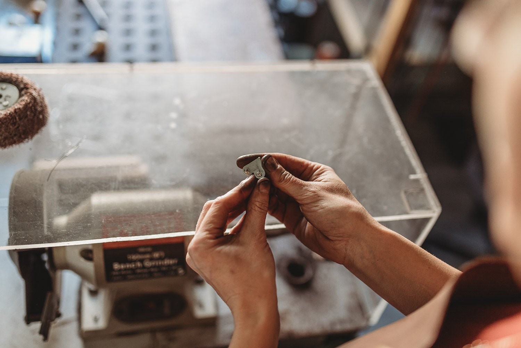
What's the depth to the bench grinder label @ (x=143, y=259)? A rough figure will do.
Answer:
The camera is 73 cm from the bench grinder label @ (x=143, y=259).
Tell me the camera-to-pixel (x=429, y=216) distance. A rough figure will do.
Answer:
75 cm from the camera.
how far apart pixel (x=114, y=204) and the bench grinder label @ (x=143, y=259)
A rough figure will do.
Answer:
Approximately 8 cm.
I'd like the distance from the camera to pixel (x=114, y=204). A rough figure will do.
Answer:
I'd estimate 71 cm.
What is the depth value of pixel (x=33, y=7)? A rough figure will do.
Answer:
Maybe 93 cm.
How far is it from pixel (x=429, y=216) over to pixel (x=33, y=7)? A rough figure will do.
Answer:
Best guess: 73 cm.
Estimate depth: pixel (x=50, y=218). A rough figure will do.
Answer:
69 cm or so.
